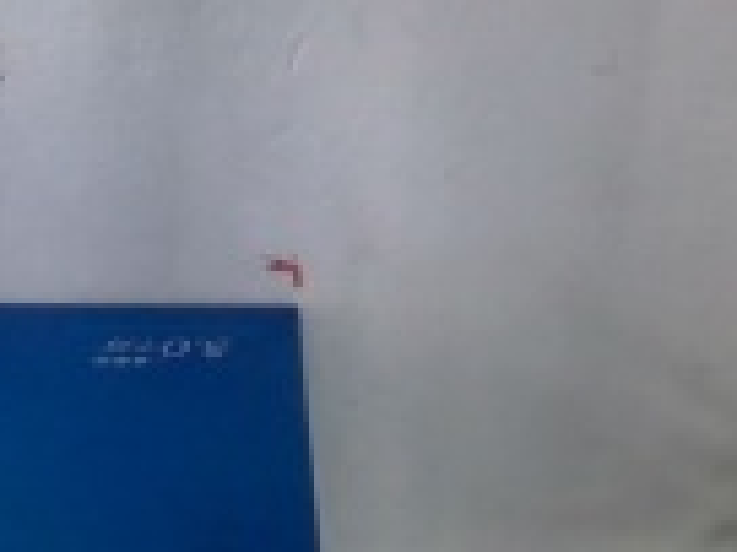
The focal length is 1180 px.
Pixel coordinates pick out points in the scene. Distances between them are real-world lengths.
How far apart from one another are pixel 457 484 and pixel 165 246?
11.3 cm

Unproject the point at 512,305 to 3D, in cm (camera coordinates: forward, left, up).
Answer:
(33.8, -4.1, -0.8)

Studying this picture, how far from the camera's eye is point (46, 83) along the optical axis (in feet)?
0.993

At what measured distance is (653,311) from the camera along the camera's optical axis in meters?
0.343

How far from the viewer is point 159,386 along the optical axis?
0.926 ft

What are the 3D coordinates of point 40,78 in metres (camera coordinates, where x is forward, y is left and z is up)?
(0.302, 0.086, 0.052)

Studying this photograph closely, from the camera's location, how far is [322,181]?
0.319 m

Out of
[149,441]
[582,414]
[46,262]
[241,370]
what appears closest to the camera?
[149,441]

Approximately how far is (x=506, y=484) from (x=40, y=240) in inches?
6.06

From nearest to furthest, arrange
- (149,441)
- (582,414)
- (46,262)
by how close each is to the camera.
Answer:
1. (149,441)
2. (46,262)
3. (582,414)

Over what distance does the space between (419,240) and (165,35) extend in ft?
0.294

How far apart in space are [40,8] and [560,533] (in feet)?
0.710

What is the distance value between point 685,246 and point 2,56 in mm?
194

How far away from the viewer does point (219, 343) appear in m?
0.307

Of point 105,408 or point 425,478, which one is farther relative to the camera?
point 425,478

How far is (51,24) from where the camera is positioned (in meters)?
0.297

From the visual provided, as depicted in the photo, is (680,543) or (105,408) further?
(680,543)

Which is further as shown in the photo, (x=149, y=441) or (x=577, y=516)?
(x=577, y=516)

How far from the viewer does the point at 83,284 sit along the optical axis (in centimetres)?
32.4

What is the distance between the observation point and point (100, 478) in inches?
9.63

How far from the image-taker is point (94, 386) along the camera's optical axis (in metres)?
0.281

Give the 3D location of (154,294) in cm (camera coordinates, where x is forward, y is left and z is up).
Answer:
(32.7, 5.9, -0.5)
